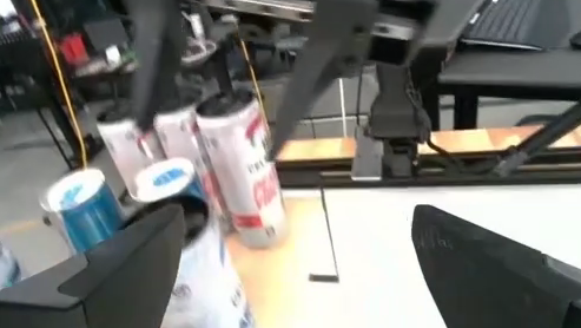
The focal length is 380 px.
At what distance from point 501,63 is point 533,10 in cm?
27.5

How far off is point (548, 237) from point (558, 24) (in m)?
0.630

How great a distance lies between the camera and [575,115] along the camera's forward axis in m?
0.547

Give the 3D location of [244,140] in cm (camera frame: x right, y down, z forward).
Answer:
(-3.9, -2.0, 32.0)

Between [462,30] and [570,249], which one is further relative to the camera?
[462,30]

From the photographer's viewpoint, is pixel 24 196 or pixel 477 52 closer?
pixel 477 52

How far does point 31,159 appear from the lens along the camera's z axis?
289.2cm

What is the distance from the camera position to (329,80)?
0.591ft

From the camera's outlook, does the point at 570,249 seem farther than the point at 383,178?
No

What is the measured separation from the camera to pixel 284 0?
19.5 cm

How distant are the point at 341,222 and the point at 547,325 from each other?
0.555 m

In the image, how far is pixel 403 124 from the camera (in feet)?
1.987

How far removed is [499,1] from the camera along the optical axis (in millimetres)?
1055

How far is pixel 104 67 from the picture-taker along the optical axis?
77.75 inches

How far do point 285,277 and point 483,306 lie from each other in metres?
0.288

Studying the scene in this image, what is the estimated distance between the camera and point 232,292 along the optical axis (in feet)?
0.722

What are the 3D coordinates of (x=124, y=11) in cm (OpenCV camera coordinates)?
(-8.3, -7.7, 18.2)

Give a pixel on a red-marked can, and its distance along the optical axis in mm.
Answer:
(239,168), 331 mm
